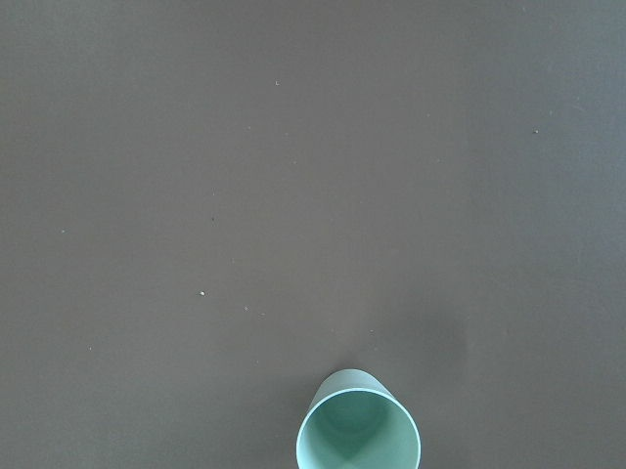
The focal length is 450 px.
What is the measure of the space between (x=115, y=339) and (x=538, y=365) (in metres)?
0.340

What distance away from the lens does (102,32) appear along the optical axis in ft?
1.230

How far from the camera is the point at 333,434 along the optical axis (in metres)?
0.355

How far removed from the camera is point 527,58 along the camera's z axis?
36.7 cm

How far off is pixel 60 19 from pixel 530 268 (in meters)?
0.436

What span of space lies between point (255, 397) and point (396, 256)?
0.525 ft

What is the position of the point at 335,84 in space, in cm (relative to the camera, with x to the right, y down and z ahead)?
(1.8, -12.4, 37.0)

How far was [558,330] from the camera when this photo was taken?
0.362 m

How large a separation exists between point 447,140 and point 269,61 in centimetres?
15.8

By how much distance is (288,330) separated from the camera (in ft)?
1.200

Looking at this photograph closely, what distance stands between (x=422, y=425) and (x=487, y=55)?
303 millimetres

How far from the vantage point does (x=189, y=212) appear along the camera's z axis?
37.0 centimetres

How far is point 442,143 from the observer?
367mm

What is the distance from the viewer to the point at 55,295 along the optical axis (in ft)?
1.214

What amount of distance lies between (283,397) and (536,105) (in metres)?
0.312

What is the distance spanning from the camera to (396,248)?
366mm

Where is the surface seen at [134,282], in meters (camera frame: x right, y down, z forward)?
(-0.145, 0.037, 0.369)

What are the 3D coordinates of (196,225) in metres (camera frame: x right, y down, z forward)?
(-0.095, -0.010, 0.369)
